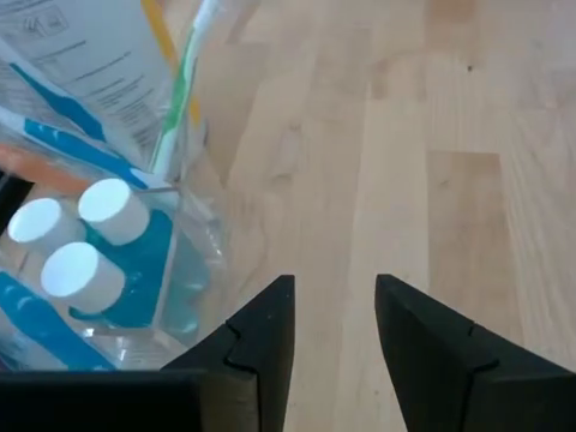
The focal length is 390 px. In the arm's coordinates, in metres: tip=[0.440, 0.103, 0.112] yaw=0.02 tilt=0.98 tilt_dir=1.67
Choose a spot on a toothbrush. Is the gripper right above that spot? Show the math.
Toothbrush: pixel (36, 319)
Going straight down, the gripper lands at: (343, 384)
Error right in the image: about -0.102 m
Error up in the image: about 0.001 m
Image right, in the arm's axes = (cos(yaw), sin(yaw)) = (cos(0.02), sin(0.02)) = (1.000, 0.020)
Image up, in the arm's axes = (-sin(yaw), cos(yaw)) = (-0.020, 1.000)
Move = error right * image right + error up * image up = -0.102 * (1.000, 0.020) + 0.001 * (-0.020, 1.000) = (-0.102, -0.001) m
New position = tip + move = (0.440, 0.103) + (-0.102, -0.001) = (0.338, 0.102) m
Distance to move = sqrt((-0.102)^2 + (-0.001)^2) = 0.102 m
Lined up (within 0.02 m)? 0.102 >= 0.02, so no
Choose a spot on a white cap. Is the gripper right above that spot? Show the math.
White cap: pixel (82, 277)
Going straight down, the gripper lands at: (343, 384)
Error right in the image: about -0.091 m
Error up in the image: about 0.016 m
Image right, in the arm's axes = (cos(yaw), sin(yaw)) = (cos(0.02), sin(0.02)) = (1.000, 0.020)
Image up, in the arm's axes = (-sin(yaw), cos(yaw)) = (-0.020, 1.000)
Move = error right * image right + error up * image up = -0.091 * (1.000, 0.020) + 0.016 * (-0.020, 1.000) = (-0.091, 0.014) m
New position = tip + move = (0.440, 0.103) + (-0.091, 0.014) = (0.349, 0.117) m
Distance to move = sqrt((-0.091)^2 + 0.014^2) = 0.092 m
Lined up (within 0.02 m)? 0.092 >= 0.02, so no
